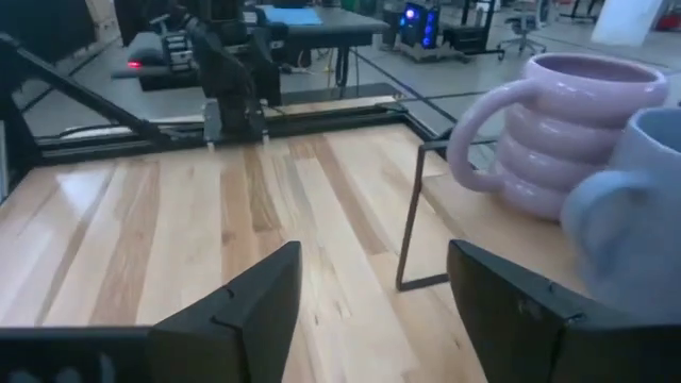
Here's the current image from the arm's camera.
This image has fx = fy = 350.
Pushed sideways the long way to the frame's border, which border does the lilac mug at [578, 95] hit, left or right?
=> Left.
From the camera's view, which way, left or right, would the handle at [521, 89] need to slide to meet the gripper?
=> Left.
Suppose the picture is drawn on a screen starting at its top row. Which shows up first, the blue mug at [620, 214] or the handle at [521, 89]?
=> The handle.
